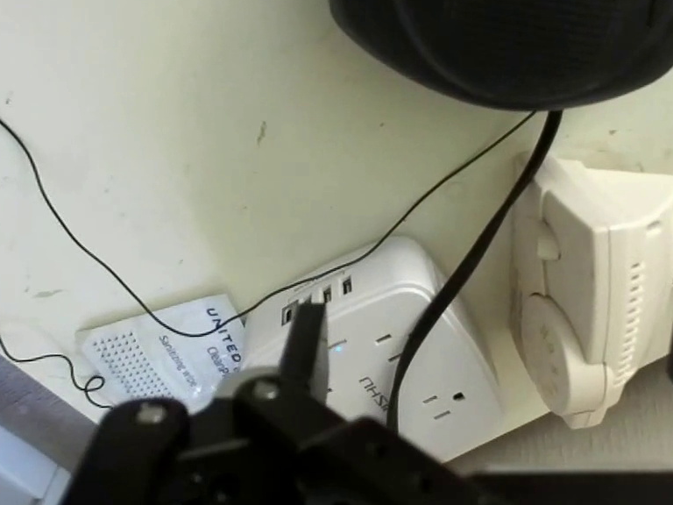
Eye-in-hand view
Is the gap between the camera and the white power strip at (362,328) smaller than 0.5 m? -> Yes.
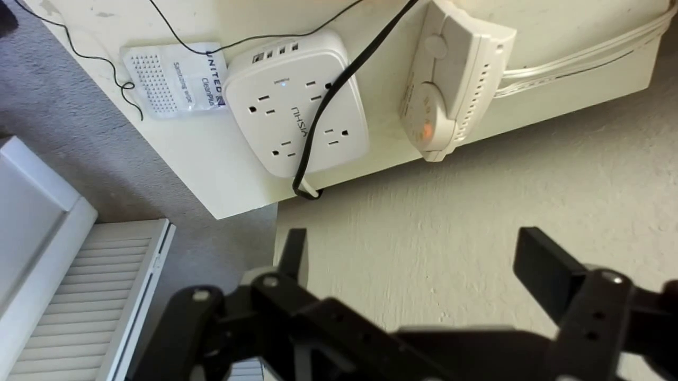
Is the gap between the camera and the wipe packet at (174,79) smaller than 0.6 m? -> Yes.
